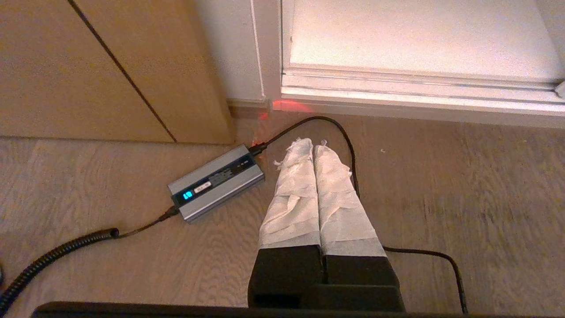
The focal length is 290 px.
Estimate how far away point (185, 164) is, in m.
0.784
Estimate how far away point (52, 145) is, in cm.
81.1
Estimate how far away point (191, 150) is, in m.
0.800
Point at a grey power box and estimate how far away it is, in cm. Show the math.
Position in the image: (230, 173)
Edges: (175, 206), (254, 160)
Apparent span = √((254 - 175)² + (206 - 160)²) = 91 px
True span ≈ 21.6 cm
Depth = focal length × true span / apparent span = 290 × 21.6 / 91 = 68.8 cm
